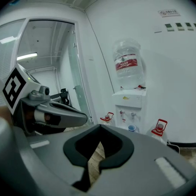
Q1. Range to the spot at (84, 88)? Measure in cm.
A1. 86.6

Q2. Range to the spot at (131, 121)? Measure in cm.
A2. 48.1

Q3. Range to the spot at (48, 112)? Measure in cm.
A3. 7.4

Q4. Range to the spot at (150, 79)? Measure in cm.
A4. 43.6

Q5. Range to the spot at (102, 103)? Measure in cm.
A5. 105.6

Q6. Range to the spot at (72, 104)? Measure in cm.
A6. 294.9

